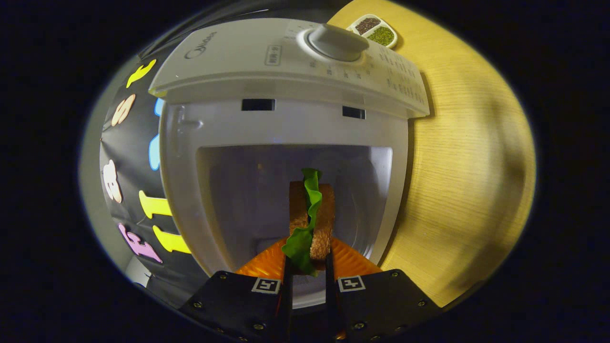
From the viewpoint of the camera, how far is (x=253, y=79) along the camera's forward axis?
0.063m

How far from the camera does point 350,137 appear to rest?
0.115 meters

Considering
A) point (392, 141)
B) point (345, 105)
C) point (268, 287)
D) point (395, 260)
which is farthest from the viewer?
point (395, 260)

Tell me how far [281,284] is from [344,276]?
0.037 meters

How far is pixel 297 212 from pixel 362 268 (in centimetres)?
6.8

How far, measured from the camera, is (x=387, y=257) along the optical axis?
200 mm

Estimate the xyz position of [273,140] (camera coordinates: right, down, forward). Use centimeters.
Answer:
(-2.1, -2.6, 9.6)

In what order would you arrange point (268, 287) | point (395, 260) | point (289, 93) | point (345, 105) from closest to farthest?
point (268, 287) → point (289, 93) → point (345, 105) → point (395, 260)

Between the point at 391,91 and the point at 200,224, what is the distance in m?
0.184

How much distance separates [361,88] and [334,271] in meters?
0.133

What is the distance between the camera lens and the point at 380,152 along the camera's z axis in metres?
0.151

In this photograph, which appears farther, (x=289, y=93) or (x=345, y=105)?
(x=345, y=105)

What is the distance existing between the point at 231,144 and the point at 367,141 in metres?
0.107

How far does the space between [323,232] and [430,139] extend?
0.166 m

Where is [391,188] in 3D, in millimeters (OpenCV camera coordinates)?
(97, 18, 152)

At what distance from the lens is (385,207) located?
0.157 metres

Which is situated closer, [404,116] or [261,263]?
[261,263]

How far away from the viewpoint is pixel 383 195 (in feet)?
0.512

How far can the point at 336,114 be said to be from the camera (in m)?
0.105

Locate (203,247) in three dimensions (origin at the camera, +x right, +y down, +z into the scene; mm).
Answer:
(-88, 72, 94)

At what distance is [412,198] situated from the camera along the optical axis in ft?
0.542

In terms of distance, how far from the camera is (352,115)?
11.1 centimetres
